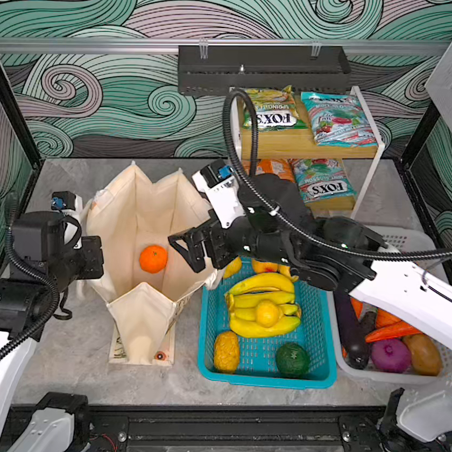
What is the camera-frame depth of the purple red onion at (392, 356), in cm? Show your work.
Physical size ≈ 8.2 cm
Edge pixels: (373, 360), (411, 352)
Size in the image = sqrt((411 - 373)^2 + (360 - 352)^2) = 39 px
Focal length ≈ 390 px
Distance from the camera = focal length * physical size / size in the image = 390 * 8.2 / 39 = 82.0 cm
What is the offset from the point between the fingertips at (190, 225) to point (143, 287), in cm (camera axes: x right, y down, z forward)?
-7.9, 10.5, 1.0
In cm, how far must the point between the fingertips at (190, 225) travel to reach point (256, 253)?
15.8
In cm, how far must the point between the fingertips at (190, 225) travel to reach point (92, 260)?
16.8
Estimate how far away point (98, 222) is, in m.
0.788
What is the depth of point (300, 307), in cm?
89.4
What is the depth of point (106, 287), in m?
0.699
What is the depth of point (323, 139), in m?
0.776
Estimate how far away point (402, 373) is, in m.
0.792
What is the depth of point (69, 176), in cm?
119.8
